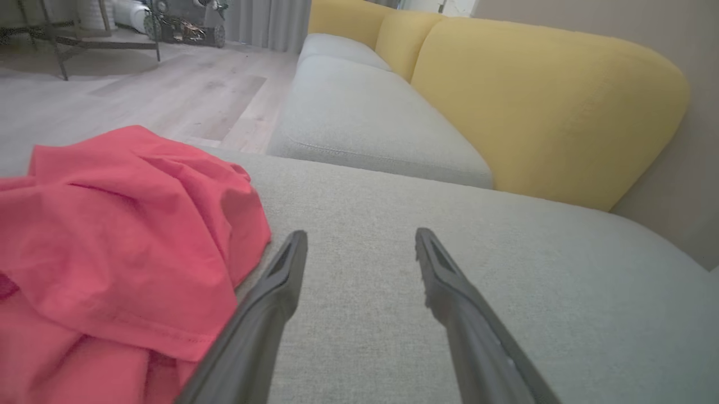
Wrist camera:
point (95, 333) range from camera	132 mm
nearest to cam (point (619, 345)|point (71, 344))	Point (71, 344)
point (287, 285) depth (from camera)	82 mm
point (658, 95) depth estimate	523 mm
